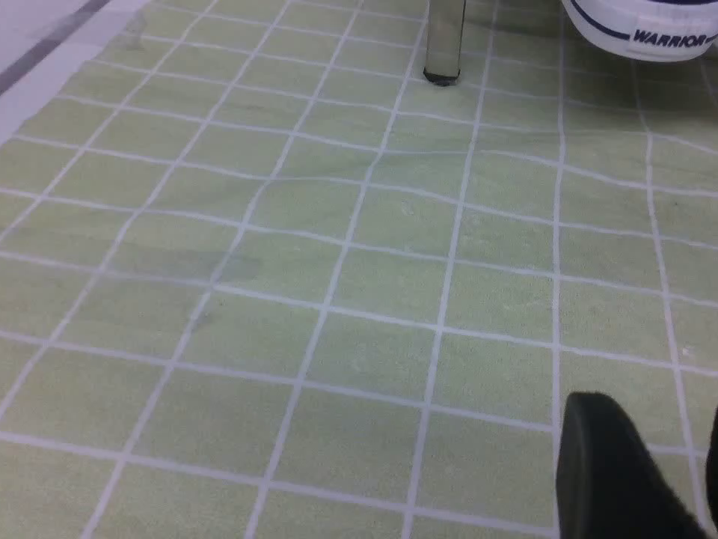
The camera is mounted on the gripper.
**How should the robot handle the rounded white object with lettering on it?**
Grip it gently and keep it steady.

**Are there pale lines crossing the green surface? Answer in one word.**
Yes

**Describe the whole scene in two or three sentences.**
A pale green surface with a grid of light lines fills most of the view, with a few wrinkles and darker smudges on it. At the top there is a metallic post with a dark base, and a rounded white object marked "WARRIOR" at the top right. Dark gripper fingers show at the lower right, and a pale strip with a dark band runs along the upper left.

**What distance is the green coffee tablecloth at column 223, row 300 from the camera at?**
28 cm.

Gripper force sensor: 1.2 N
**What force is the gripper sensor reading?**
1.2 N

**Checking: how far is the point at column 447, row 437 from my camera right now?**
24 cm.

